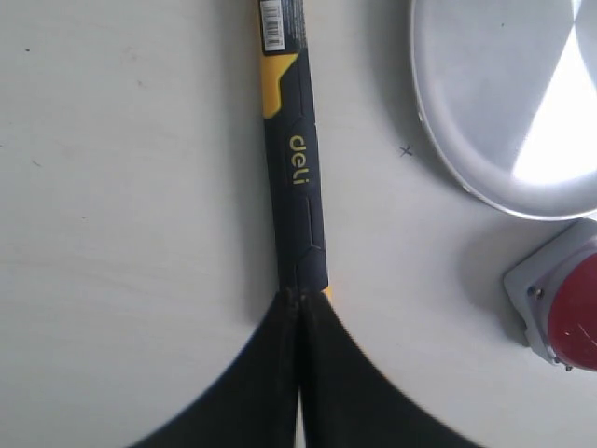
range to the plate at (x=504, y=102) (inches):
11.9
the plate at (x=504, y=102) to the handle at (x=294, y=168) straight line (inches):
6.0
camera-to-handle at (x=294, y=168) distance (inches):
9.8
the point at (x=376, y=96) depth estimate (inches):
10.9
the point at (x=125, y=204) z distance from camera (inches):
9.9
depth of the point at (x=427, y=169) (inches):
11.8
